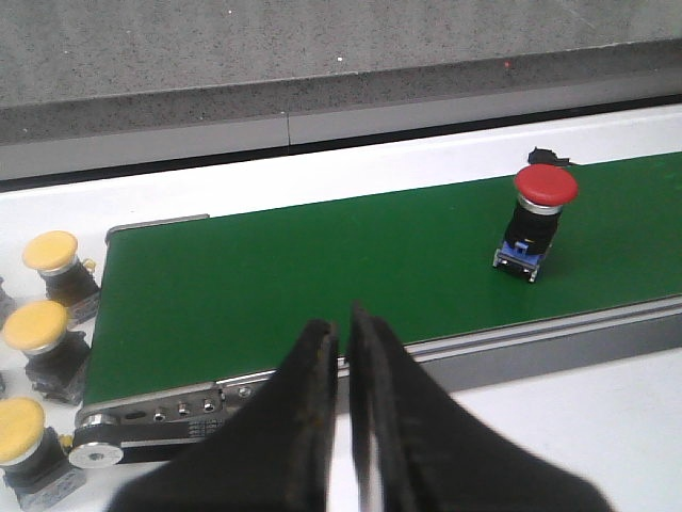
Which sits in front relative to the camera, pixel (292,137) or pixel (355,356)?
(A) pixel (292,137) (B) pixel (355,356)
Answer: B
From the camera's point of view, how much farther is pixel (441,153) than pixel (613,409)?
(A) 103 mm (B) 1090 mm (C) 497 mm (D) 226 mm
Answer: D
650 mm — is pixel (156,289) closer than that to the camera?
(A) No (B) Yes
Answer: B
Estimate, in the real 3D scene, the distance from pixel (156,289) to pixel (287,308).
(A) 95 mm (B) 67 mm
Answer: A
